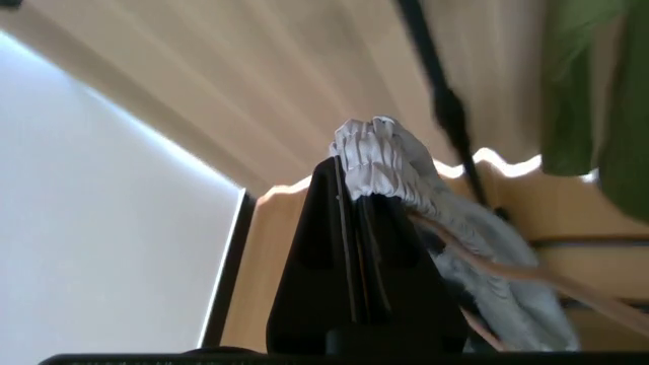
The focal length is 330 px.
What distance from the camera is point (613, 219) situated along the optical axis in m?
0.922

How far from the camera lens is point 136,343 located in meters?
1.229
